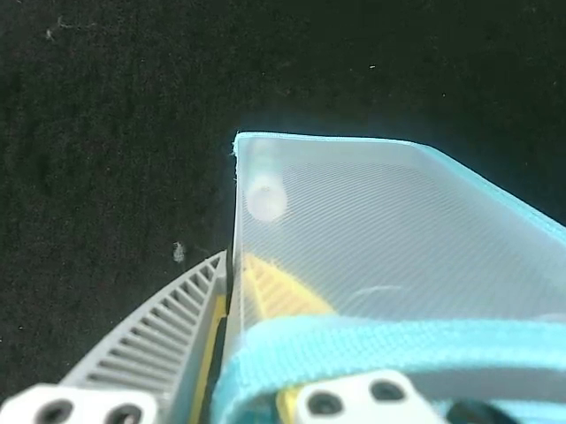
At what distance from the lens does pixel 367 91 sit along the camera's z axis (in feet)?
0.89

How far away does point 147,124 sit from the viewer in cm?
26.4

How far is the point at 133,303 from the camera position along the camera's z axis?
246 millimetres

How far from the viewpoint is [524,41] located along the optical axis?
11.00 inches

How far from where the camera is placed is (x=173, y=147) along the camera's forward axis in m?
0.26

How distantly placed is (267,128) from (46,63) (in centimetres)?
15.4

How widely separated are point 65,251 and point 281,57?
18.7 centimetres

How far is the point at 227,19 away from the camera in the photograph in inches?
10.85

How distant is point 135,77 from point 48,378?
19.5 cm

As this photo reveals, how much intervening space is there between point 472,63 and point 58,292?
30.8 cm

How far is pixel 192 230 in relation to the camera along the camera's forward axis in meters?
0.26

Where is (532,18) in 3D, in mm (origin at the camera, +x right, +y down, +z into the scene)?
(183, -133, 282)

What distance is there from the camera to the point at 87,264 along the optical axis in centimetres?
25.0

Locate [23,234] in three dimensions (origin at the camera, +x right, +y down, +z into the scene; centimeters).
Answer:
(-15.6, 1.7, 25.1)

